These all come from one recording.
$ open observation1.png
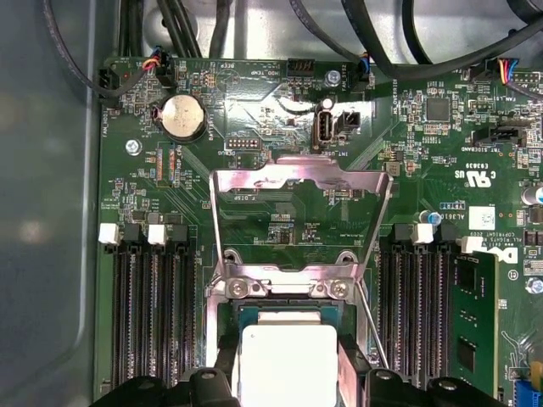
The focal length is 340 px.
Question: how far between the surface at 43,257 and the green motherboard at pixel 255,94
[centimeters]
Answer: It comes to 11.2 centimetres.

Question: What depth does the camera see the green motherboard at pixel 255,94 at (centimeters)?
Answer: That's 16.1 centimetres.

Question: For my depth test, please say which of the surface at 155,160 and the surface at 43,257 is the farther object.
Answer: Looks like the surface at 155,160.

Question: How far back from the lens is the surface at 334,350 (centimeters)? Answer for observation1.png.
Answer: Estimated at 14.4 centimetres.

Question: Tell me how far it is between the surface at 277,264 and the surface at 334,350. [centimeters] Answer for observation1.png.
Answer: I'd say 4.4 centimetres.

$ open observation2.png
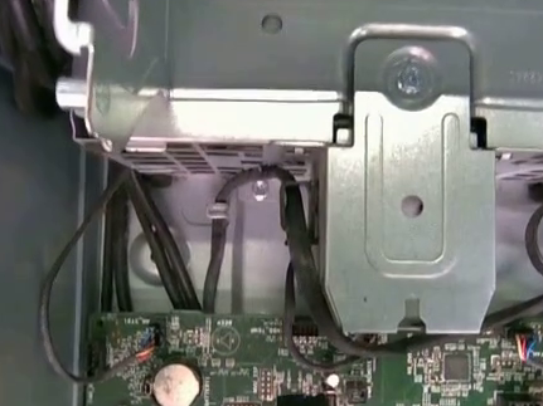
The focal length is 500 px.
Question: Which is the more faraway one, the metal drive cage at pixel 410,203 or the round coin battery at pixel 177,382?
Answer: That would be the round coin battery.

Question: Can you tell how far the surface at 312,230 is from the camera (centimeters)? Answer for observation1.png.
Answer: I'd estimate 16.1 centimetres.

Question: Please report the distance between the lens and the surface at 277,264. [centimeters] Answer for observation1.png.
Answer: Maybe 15.9 centimetres.

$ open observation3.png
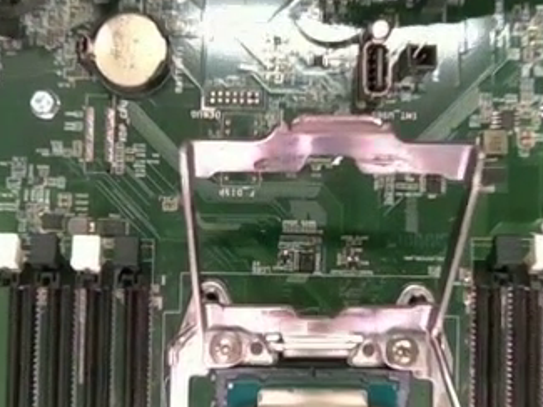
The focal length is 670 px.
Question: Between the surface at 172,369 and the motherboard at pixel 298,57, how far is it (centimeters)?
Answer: Around 9.1 centimetres, point to point.

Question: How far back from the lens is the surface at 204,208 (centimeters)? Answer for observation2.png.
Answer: About 23.9 centimetres.

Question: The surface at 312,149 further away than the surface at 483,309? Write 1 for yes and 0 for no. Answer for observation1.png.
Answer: 1

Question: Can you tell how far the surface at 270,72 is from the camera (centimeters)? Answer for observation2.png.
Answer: That's 14.3 centimetres.

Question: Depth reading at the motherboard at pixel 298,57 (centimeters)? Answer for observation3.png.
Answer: The camera is 18.3 centimetres from the motherboard at pixel 298,57.

